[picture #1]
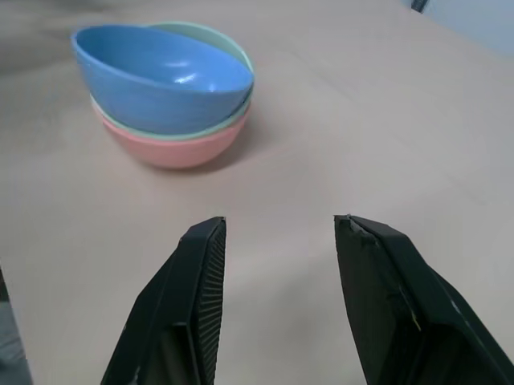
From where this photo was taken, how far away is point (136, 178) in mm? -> 267
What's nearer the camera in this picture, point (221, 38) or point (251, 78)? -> point (251, 78)
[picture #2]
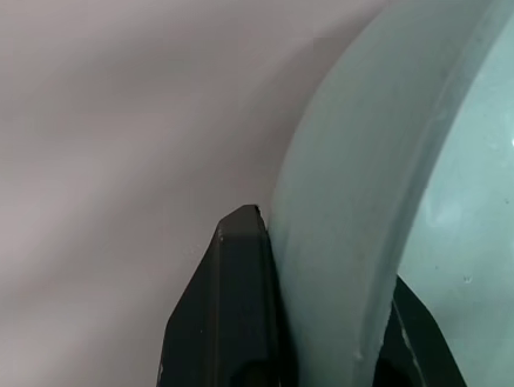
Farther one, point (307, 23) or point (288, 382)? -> point (307, 23)
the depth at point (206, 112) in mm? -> 122
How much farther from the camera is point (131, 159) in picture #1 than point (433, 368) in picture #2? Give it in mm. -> 215
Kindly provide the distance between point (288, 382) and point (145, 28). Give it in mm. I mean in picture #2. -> 93
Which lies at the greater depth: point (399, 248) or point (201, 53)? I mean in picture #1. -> point (201, 53)
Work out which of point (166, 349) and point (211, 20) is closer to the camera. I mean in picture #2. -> point (166, 349)
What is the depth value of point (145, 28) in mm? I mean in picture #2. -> 118
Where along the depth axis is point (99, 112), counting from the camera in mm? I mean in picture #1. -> 236
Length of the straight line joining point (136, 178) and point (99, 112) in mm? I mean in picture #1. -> 60
